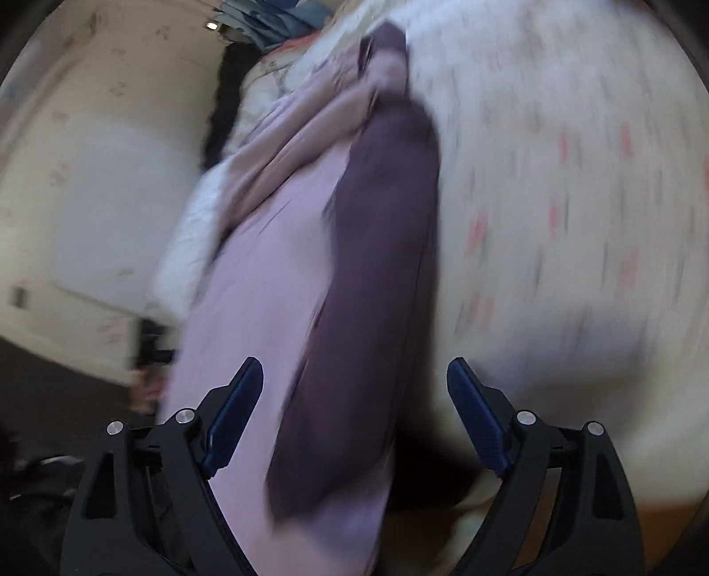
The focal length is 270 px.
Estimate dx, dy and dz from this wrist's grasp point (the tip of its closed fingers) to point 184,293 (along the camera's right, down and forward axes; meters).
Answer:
(-0.499, -0.025, 0.566)

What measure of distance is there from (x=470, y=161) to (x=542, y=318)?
12.0 cm

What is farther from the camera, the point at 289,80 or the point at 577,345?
the point at 289,80

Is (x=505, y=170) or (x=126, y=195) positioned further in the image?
(x=126, y=195)

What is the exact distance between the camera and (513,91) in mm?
146

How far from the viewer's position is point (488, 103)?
165mm

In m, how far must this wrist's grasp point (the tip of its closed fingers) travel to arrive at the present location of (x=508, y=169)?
0.151

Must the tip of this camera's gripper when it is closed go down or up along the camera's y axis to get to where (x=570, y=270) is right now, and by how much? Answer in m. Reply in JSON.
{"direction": "up", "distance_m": 0.046}

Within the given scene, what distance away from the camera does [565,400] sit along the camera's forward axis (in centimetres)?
9.0

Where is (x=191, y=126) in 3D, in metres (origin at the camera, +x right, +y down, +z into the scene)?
(-0.824, -0.833, 1.022)

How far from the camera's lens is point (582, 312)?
9.3 centimetres

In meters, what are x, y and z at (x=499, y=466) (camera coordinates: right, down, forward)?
(0.044, 0.053, 0.061)

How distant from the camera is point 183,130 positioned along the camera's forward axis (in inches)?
39.36

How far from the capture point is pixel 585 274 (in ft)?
0.313

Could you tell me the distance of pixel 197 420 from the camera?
71 millimetres

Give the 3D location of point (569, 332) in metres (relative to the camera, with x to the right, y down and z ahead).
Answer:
(0.100, 0.020, 0.097)

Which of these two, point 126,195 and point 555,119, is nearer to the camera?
point 555,119

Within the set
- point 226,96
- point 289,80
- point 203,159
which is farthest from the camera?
point 203,159

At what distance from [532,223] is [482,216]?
0.110ft

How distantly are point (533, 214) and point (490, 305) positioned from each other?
0.059m

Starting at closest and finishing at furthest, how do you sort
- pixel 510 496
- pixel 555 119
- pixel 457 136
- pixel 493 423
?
pixel 510 496 < pixel 493 423 < pixel 555 119 < pixel 457 136

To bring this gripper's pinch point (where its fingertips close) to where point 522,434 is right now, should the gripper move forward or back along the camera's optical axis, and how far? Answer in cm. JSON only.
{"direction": "back", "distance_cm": 6.5}

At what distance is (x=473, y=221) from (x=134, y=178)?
53.91 inches

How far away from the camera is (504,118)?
151 millimetres

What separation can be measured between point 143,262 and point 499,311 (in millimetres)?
1279

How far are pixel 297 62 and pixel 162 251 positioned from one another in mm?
963

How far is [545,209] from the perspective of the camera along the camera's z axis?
120mm
